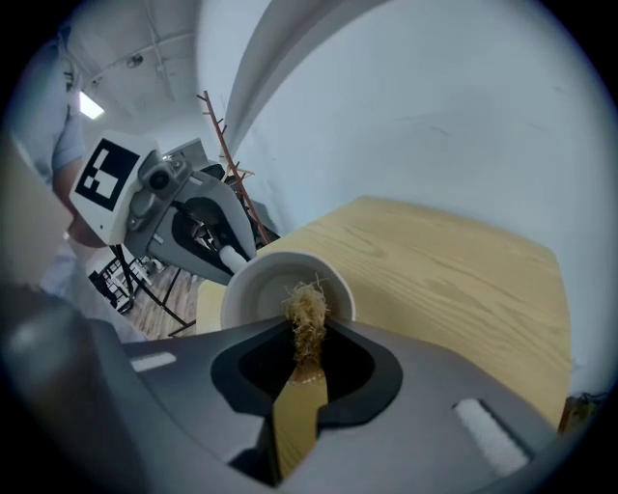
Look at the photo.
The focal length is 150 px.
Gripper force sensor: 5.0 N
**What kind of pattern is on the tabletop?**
Wood grain

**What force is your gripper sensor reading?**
5.0 N

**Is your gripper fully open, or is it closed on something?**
It is closed on a brush-like object with tan bristles.

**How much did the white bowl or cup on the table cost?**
I can't tell its price from a photo.

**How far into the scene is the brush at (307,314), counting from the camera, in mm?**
97 millimetres.

